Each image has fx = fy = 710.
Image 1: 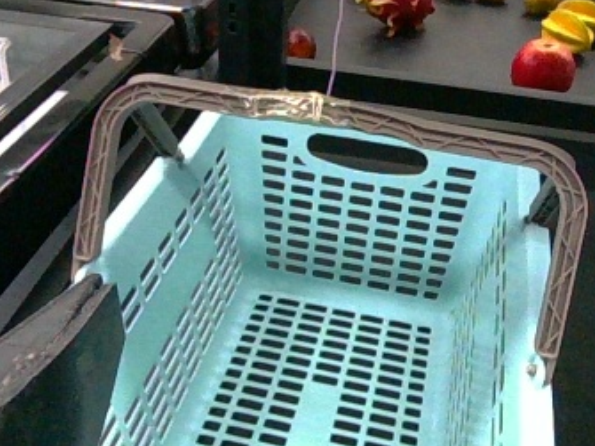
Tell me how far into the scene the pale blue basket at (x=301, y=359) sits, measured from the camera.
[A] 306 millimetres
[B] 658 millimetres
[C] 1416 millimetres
B
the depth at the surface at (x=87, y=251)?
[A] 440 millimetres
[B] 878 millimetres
A
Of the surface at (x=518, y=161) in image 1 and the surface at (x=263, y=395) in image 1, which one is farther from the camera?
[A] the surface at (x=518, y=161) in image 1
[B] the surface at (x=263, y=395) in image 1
B
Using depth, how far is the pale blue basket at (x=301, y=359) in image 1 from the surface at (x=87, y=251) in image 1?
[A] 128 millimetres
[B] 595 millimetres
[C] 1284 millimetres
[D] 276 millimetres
D
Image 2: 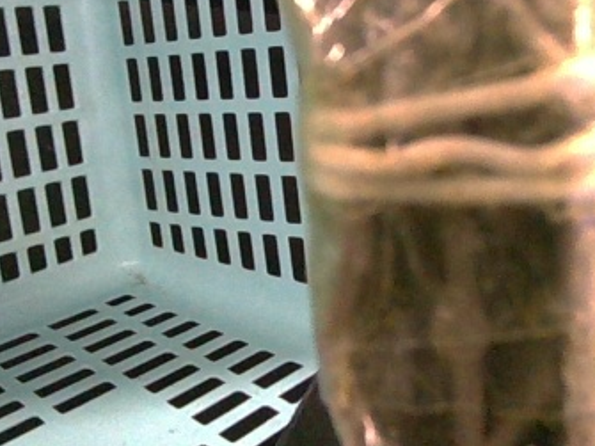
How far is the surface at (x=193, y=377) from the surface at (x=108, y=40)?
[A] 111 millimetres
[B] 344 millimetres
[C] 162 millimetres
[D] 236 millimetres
C
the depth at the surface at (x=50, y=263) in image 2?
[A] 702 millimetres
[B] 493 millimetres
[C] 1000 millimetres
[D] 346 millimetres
D
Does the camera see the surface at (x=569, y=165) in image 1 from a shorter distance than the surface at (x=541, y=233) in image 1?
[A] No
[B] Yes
B
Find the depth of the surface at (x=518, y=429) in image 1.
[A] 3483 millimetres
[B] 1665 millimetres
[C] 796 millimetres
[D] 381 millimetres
D
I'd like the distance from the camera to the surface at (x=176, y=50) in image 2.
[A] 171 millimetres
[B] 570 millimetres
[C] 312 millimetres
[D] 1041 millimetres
C
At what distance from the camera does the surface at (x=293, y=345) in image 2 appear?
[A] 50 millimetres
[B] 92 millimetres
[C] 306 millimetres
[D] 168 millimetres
C
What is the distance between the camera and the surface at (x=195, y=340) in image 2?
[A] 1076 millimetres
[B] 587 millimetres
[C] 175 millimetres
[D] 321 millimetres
D
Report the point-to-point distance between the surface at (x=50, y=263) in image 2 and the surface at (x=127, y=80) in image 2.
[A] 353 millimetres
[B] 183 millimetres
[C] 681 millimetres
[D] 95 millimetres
D
